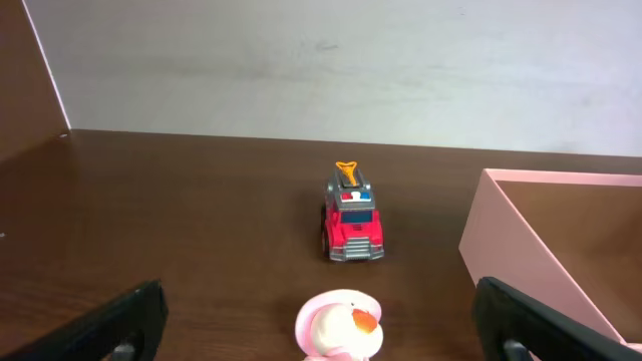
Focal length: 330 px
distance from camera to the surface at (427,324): 11.1 inches
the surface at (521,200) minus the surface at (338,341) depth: 3.9 inches
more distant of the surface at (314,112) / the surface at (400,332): the surface at (314,112)
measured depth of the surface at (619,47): 20.0 inches
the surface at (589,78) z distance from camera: 21.1 inches
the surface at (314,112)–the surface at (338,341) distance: 17.7 inches
